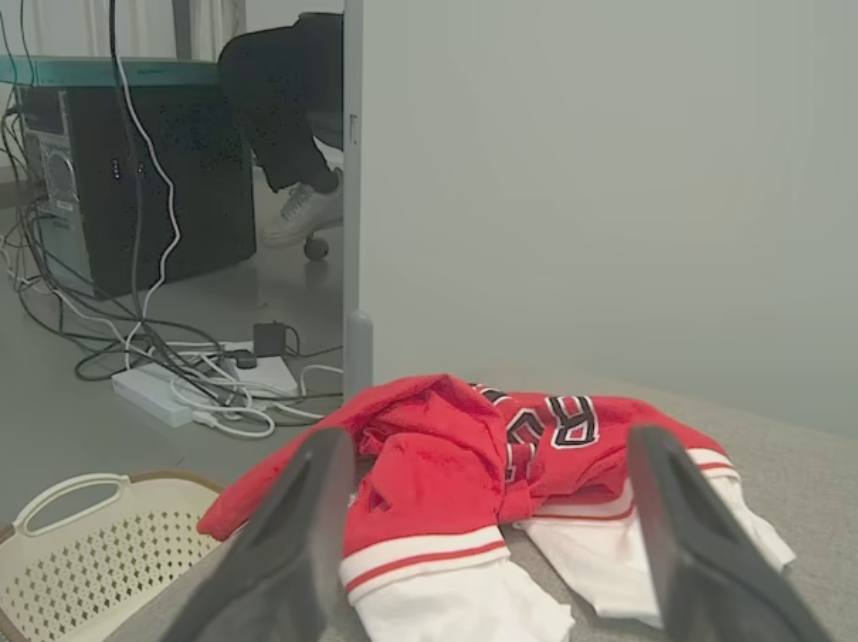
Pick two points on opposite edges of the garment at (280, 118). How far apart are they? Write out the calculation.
True size ≈ 40.2 cm
Endpoints: (280, 29), (280, 189)
Size in pixels = 189 − 29 = 160 px
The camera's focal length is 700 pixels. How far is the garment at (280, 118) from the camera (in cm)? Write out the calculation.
Depth = focal length × true size / size in pixels = 700 × 40.2 / 160 = 175.9 cm
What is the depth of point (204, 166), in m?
1.740
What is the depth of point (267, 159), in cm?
181.1
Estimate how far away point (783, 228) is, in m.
0.739
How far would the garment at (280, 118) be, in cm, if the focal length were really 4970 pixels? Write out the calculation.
Depth = focal length × true size / size in pixels = 4970 × 40.2 / 160 = 1248.7 cm
